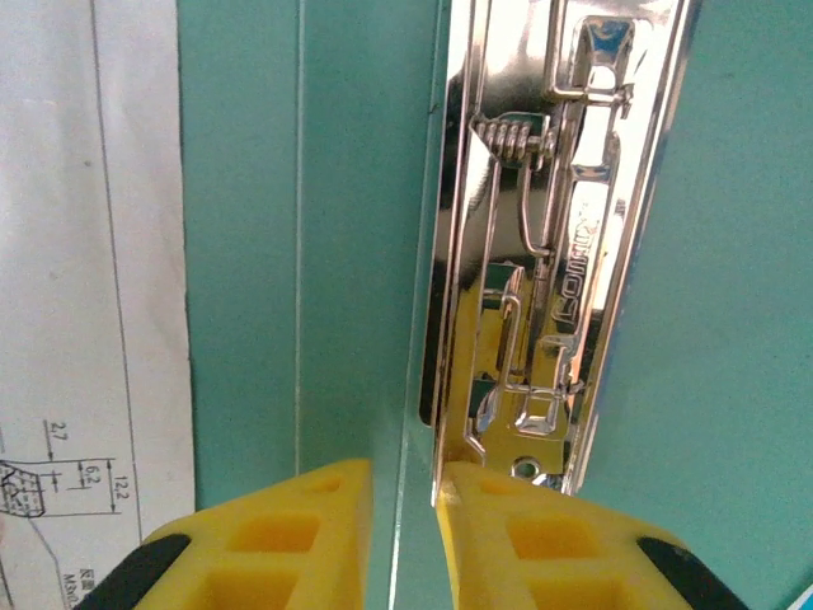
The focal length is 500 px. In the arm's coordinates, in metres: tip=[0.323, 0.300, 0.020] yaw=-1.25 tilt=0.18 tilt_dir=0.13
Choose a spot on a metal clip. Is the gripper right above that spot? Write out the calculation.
Metal clip: pixel (563, 92)
Going straight down, the gripper lands at: (410, 472)
Error right in the picture: about 0.022 m
Error up in the picture: about 0.069 m
Picture right, in the arm's axes = (cos(yaw), sin(yaw)) = (cos(-1.25), sin(-1.25)) = (0.315, -0.949)
Picture up, in the arm's axes = (-sin(yaw), cos(yaw)) = (0.949, 0.315)
Move = error right * picture right + error up * picture up = 0.022 * (0.315, -0.949) + 0.069 * (0.949, 0.315) = (0.072, 0.001) m
Goal = tip + move = (0.323, 0.300) + (0.072, 0.001) = (0.395, 0.301) m
Distance to move = sqrt(0.072^2 + 0.001^2) = 0.072 m
Lined up (within 0.02 m)? 0.072 >= 0.02, so no
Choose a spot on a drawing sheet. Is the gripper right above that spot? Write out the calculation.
Drawing sheet: pixel (94, 346)
Going straight down, the gripper lands at: (410, 472)
Error right in the picture: about -0.056 m
Error up in the picture: about 0.027 m
Picture right, in the arm's axes = (cos(yaw), sin(yaw)) = (cos(-1.25), sin(-1.25)) = (0.315, -0.949)
Picture up, in the arm's axes = (-sin(yaw), cos(yaw)) = (0.949, 0.315)
Move = error right * picture right + error up * picture up = -0.056 * (0.315, -0.949) + 0.027 * (0.949, 0.315) = (0.008, 0.062) m
Goal = tip + move = (0.323, 0.300) + (0.008, 0.062) = (0.331, 0.362) m
Distance to move = sqrt(0.008^2 + 0.062^2) = 0.063 m
Lined up (within 0.02 m)? 0.063 >= 0.02, so no
